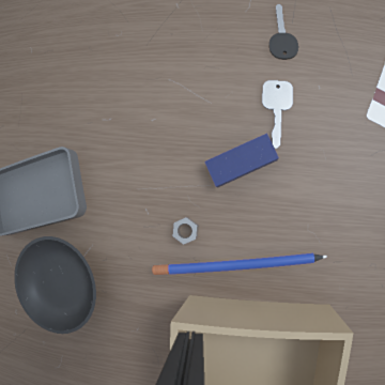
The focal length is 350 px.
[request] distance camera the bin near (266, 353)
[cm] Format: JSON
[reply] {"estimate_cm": 27.1}
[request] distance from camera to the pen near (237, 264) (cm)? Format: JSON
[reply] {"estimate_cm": 27.4}
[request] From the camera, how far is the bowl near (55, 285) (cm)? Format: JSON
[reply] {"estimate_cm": 30.6}
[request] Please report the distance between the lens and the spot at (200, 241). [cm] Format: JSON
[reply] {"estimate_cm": 28.9}
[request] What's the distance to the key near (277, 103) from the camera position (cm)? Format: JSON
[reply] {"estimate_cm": 28.0}
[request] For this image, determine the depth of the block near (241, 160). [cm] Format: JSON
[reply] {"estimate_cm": 27.0}
